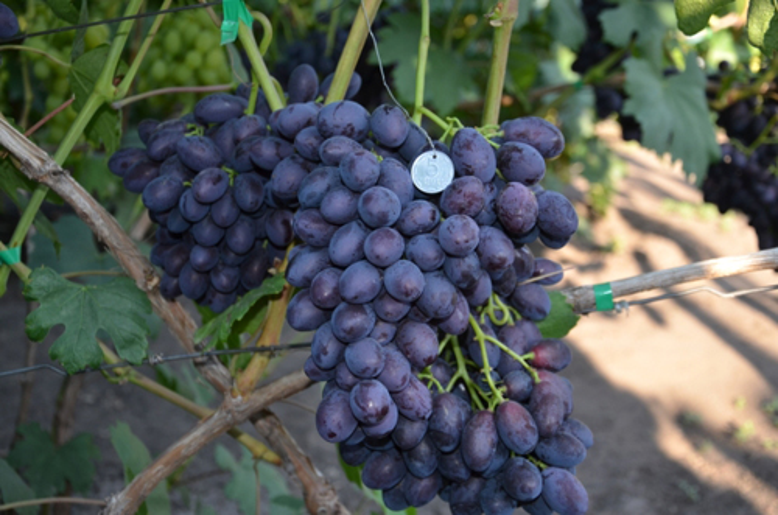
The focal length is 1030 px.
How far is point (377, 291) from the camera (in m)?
0.54
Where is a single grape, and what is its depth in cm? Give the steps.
Pixel: (536, 134)
Endpoints: (503, 122), (564, 147)
Apparent size = sqrt((564 - 503)^2 + (147 - 122)^2) = 66 px
True size ≈ 3.6 cm
Depth = focal length * true size / apparent size = 1030 * 3.6 / 66 = 56.2 cm
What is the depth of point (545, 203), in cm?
56.1
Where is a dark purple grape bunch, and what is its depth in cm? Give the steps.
Pixel: (201, 201)
Endpoints: (195, 106), (218, 311)
Apparent size = sqrt((218 - 195)^2 + (311 - 106)^2) = 206 px
True size ≈ 12.5 cm
Depth = focal length * true size / apparent size = 1030 * 12.5 / 206 = 62.5 cm
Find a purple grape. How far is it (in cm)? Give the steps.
Pixel: (335, 417)
Endpoints: (335, 441), (336, 391)
Apparent size = sqrt((336 - 335)^2 + (441 - 391)^2) = 50 px
True size ≈ 2.6 cm
Depth = focal length * true size / apparent size = 1030 * 2.6 / 50 = 53.6 cm
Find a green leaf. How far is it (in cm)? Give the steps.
Pixel: (672, 112)
Endpoints: (634, 58), (707, 170)
Apparent size = sqrt((707 - 634)^2 + (170 - 58)^2) = 134 px
True size ≈ 13.6 cm
Depth = focal length * true size / apparent size = 1030 * 13.6 / 134 = 104.5 cm
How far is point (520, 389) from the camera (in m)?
0.58
